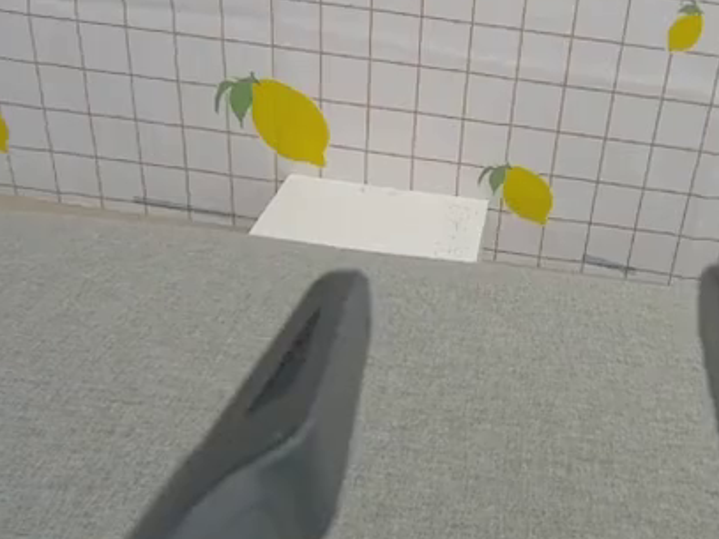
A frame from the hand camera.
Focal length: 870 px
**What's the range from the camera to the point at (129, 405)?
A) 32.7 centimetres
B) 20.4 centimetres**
A

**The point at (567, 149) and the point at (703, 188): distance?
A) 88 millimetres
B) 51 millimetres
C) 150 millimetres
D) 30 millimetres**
C

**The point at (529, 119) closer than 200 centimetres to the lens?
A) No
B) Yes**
B

